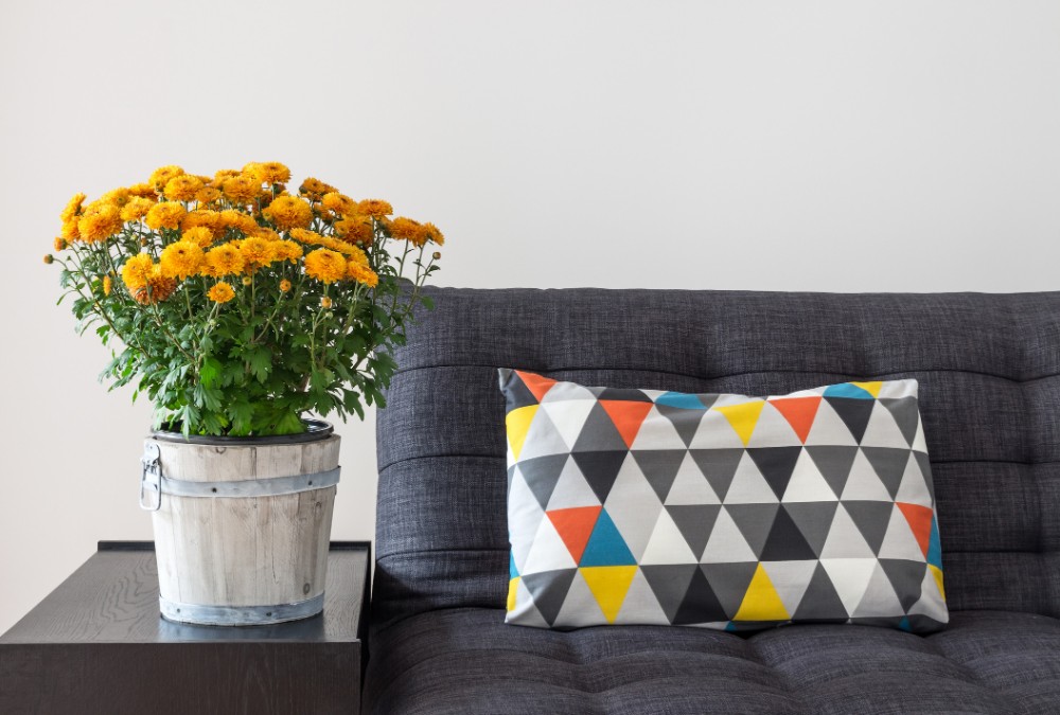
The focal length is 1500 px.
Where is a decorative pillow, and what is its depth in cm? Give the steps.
Pixel: (720, 506)
Opposite edges: (510, 497), (936, 522)
Size in the image = √((936 − 510)² + (522 − 497)²) = 427 px
Physical size ≈ 51.8 cm
Distance from the camera = focal length × physical size ÷ size in the image = 1500 × 51.8 ÷ 427 = 182.0 cm
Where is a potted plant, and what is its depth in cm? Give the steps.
Pixel: (242, 362)
Opposite edges: (242, 168), (248, 623)
Size in the image = √((248 − 242)² + (623 − 168)²) = 455 px
Physical size ≈ 50.3 cm
Distance from the camera = focal length × physical size ÷ size in the image = 1500 × 50.3 ÷ 455 = 165.8 cm
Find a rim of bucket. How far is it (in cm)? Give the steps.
Pixel: (276, 439)
Opposite edges: (153, 436), (333, 430)
Size in the image = √((333 − 153)² + (436 − 430)²) = 180 px
Physical size ≈ 20.4 cm
Distance from the camera = focal length × physical size ÷ size in the image = 1500 × 20.4 ÷ 180 = 170.0 cm
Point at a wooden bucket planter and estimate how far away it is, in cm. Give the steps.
Pixel: (242, 523)
Opposite edges: (206, 623), (271, 439)
Size in the image = √((271 − 206)² + (623 − 439)²) = 195 px
Physical size ≈ 21.7 cm
Distance from the camera = focal length × physical size ÷ size in the image = 1500 × 21.7 ÷ 195 = 166.9 cm
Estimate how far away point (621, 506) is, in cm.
180.4
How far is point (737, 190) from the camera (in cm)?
236.8
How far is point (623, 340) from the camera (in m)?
1.983
